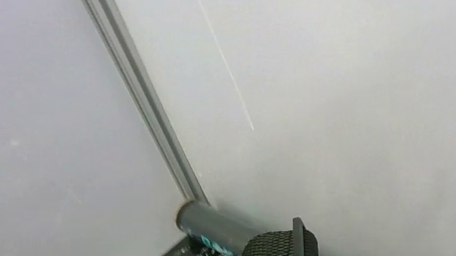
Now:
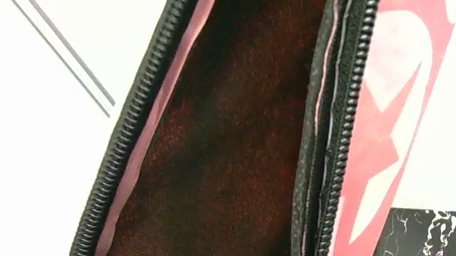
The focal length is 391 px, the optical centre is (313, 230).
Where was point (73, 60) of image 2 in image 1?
[115, 39]
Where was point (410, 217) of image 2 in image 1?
out of view
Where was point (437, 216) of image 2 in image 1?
out of view
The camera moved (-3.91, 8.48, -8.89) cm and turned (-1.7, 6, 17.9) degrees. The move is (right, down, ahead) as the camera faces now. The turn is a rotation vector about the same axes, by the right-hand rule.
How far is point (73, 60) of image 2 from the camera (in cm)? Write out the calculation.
In image 1: (115, 39)
Lens distortion: small
With the camera's turn undone = (115, 39) rotated by (1.7, -6, -17.9) degrees = (1, 94)
Parallax in x = 1 - 73 = -72 px
Pixels from centre = 1 - 313 = -312 px
Depth = (focal length × move right - pixels from centre × move ahead) / parallax = (391 × (-3.91) - (-312) × (-8.89)) / (-72) = (-1528.81 - 2773.68) / (-72) = -4302.49 / (-72) = 59.8 cm
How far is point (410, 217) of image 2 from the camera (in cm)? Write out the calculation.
In image 1: out of view, so can't triangulate
Estimated depth ≈ 64.4 cm
